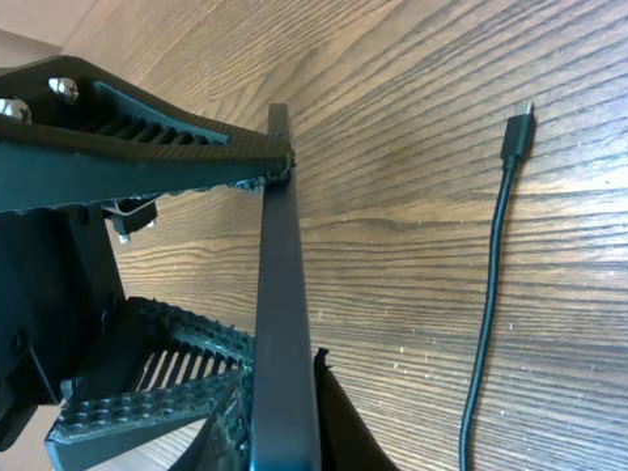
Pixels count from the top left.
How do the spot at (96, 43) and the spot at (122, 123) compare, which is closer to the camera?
The spot at (122, 123).
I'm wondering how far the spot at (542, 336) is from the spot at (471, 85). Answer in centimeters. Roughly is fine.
~13 centimetres.
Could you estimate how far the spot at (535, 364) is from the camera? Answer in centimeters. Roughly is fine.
~20 centimetres.
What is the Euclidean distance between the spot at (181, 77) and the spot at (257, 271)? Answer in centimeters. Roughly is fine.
~23 centimetres.
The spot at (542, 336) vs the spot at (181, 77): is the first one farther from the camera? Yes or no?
No.
